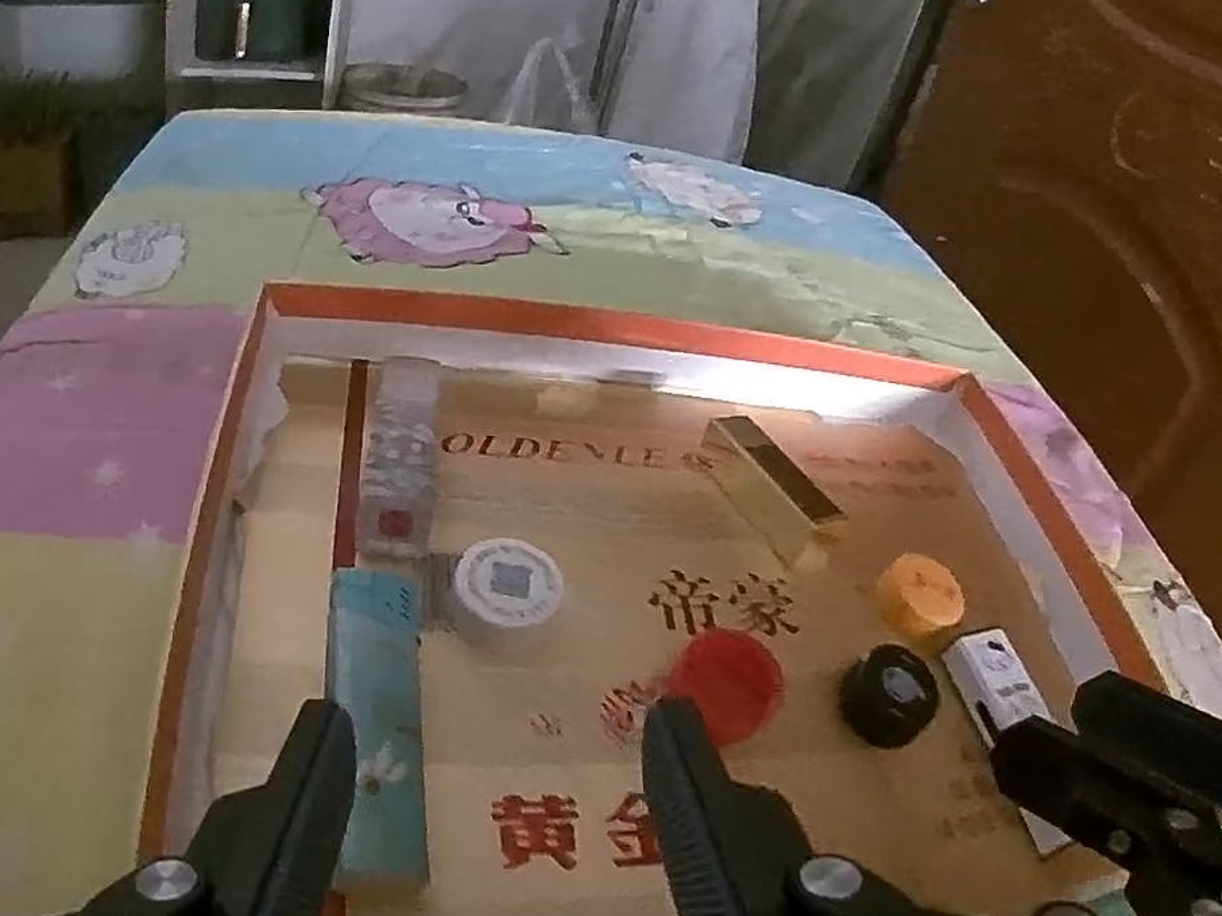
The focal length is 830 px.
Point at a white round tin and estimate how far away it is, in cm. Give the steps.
Pixel: (507, 592)
Endpoints: (447, 585), (563, 585)
Size in pixels = 563 - 447 = 116 px
Physical size ≈ 3.1 cm
Depth = focal length × physical size / size in pixels = 830 × 3.1 / 116 = 22.2 cm
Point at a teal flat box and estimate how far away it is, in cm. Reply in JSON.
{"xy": [379, 725], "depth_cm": 18.2}
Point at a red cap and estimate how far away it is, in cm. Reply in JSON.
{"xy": [726, 677], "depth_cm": 20.7}
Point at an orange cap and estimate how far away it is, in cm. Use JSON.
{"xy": [917, 592], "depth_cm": 24.2}
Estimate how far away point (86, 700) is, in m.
0.184
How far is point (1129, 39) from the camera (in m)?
0.547
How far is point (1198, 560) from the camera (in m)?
0.505
